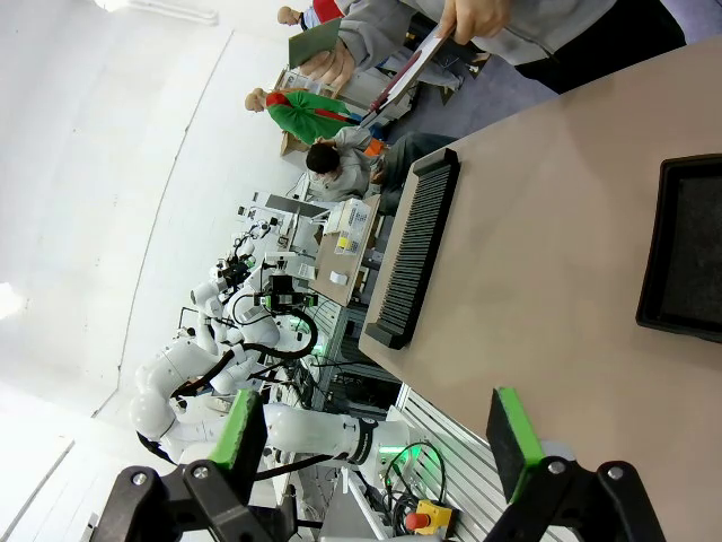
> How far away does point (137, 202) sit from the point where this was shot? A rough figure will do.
From the lens, point (137, 202) is about 4.6m away.
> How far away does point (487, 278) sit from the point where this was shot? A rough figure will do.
From the lens, point (487, 278) is about 0.7m away.
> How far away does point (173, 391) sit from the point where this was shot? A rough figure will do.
From the lens, point (173, 391) is about 0.9m away.
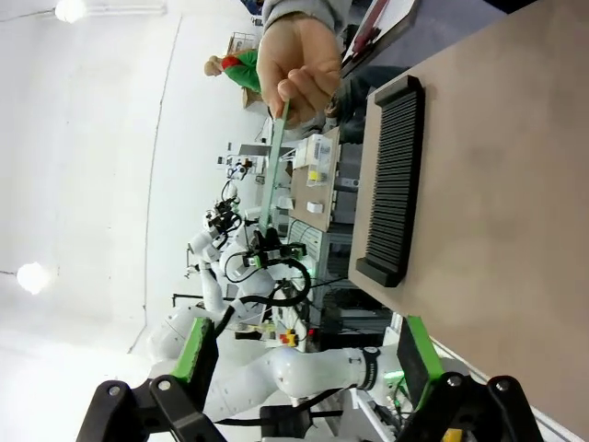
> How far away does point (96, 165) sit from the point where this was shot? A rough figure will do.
From the lens, point (96, 165) is about 4.5m away.
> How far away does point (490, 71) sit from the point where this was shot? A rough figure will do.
From the lens, point (490, 71) is about 0.5m away.
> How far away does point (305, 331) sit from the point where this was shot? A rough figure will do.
From the lens, point (305, 331) is about 2.0m away.
